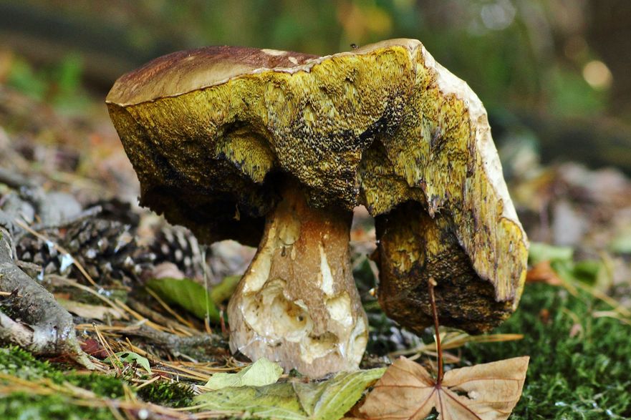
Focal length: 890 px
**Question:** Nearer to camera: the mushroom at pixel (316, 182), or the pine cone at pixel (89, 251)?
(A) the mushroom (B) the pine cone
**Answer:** A

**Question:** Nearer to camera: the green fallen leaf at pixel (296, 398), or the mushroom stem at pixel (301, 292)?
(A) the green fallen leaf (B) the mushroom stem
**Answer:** A

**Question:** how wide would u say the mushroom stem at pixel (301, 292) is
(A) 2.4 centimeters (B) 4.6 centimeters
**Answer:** B

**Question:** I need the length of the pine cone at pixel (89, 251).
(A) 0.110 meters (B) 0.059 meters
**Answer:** B

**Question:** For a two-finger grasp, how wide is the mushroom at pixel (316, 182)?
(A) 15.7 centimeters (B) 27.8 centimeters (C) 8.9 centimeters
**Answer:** A

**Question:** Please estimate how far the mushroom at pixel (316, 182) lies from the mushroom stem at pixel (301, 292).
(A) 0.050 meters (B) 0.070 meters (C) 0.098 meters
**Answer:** A

